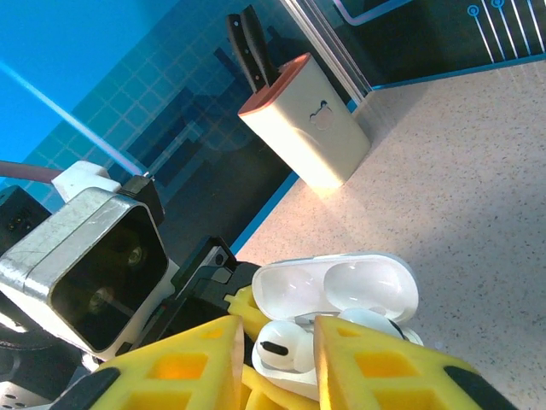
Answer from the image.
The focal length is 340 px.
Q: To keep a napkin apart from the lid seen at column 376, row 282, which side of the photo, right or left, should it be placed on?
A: Left
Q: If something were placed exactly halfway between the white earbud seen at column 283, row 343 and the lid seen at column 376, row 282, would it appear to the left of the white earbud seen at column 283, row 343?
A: No
